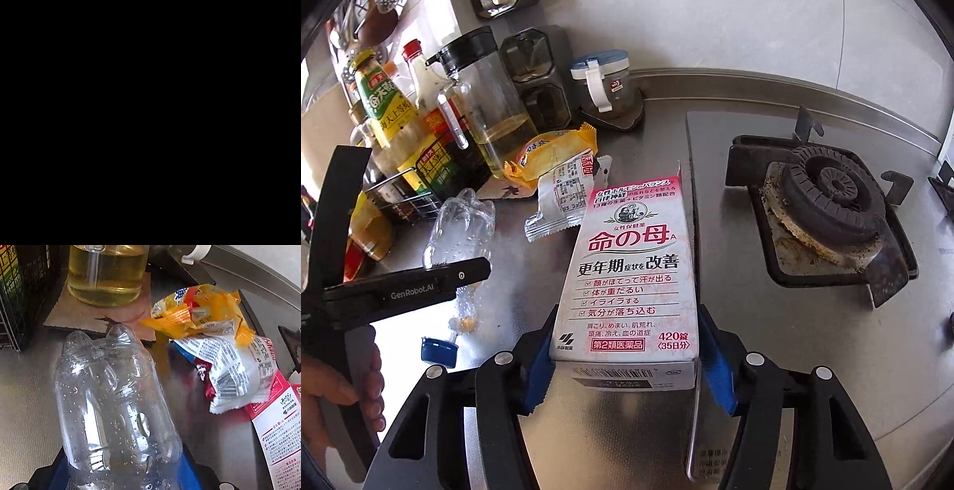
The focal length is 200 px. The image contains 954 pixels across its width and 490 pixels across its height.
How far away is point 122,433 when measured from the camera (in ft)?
0.279

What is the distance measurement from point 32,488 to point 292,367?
0.319 m

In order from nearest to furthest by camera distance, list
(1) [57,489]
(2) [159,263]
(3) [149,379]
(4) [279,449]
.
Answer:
(1) [57,489] → (3) [149,379] → (4) [279,449] → (2) [159,263]

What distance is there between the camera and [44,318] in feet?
0.581

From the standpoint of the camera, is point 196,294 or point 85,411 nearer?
point 85,411

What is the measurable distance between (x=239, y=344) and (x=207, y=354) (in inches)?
1.35

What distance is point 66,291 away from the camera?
198mm

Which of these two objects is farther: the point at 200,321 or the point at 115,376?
the point at 200,321

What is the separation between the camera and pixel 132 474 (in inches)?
3.10

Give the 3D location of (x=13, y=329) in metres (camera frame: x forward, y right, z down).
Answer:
(0.131, -0.103, -0.033)

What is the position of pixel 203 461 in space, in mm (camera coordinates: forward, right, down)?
(144, 43, 71)

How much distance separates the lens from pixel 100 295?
0.187m

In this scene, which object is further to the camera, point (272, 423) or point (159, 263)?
point (159, 263)

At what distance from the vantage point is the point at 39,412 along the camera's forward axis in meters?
0.129

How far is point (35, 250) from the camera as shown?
0.488 feet

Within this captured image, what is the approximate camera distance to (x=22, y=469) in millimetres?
103

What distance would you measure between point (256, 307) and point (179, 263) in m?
0.149

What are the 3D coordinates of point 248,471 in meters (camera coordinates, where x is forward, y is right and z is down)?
(0.149, 0.091, 0.087)

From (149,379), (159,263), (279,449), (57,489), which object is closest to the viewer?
(57,489)

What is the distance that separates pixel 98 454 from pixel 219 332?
12.9 centimetres

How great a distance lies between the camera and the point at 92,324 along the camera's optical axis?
0.589ft

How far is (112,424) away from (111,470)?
0.068 ft

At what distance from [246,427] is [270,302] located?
304mm
